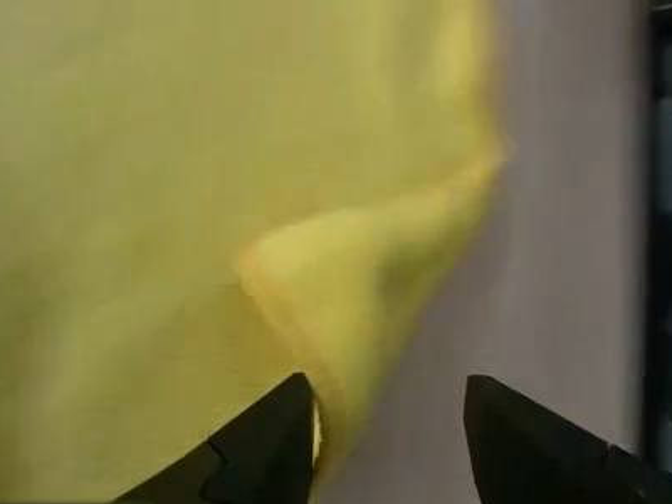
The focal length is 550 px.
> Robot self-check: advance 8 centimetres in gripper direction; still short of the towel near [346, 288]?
Nope
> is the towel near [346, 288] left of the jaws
Yep
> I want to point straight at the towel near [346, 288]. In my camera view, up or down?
Up
